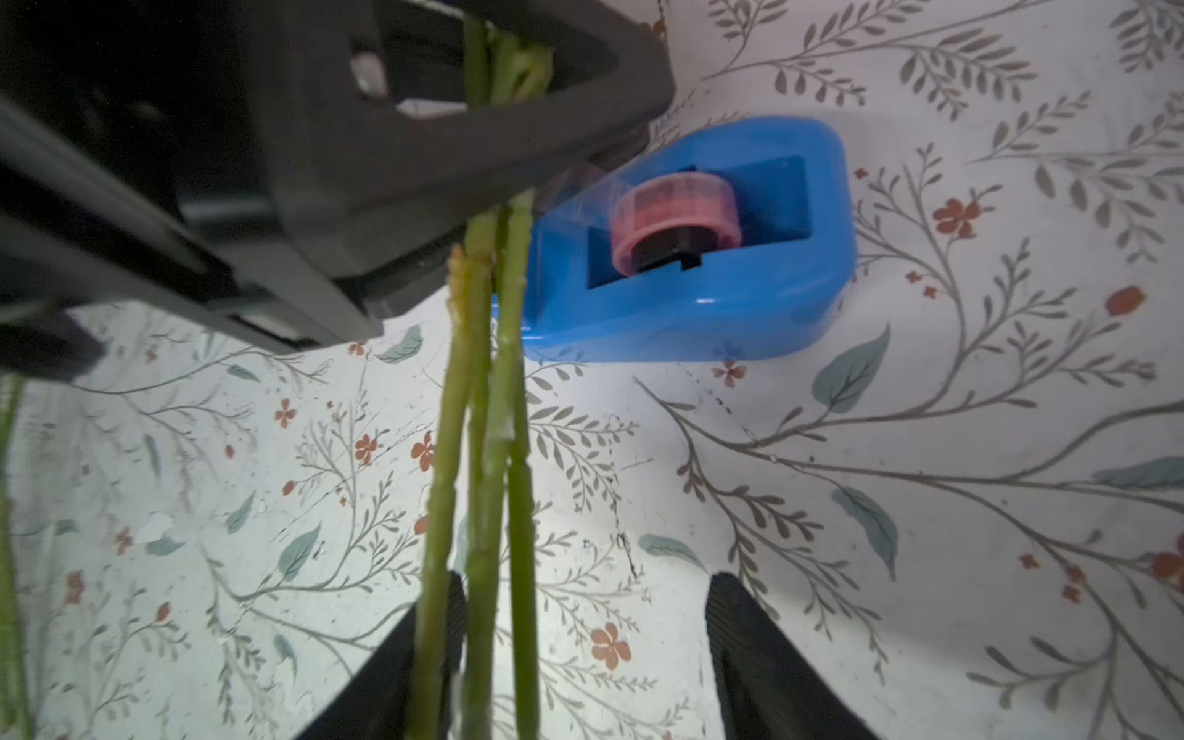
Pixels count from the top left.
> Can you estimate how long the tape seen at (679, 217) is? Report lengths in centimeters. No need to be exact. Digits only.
3
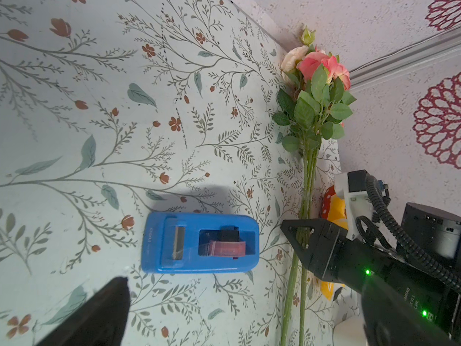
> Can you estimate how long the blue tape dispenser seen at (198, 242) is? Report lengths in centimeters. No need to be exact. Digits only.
11
